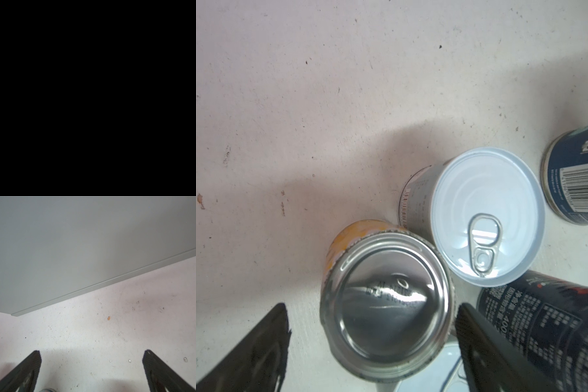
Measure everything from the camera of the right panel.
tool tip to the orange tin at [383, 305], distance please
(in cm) 1.0 centimeters in a straight line.
